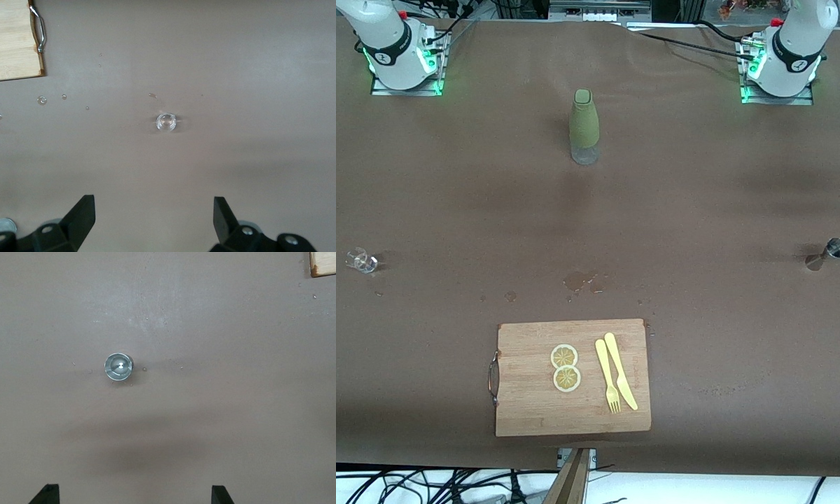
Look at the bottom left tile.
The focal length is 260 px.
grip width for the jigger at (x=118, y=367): 4.9 cm
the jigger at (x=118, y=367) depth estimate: 46.1 cm
